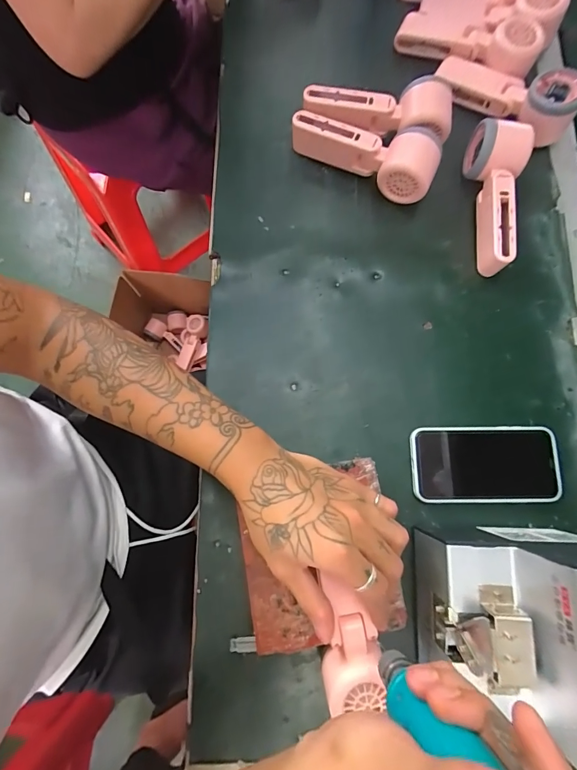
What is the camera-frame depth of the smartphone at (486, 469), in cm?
38.2
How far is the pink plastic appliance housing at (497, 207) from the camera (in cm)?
41.9
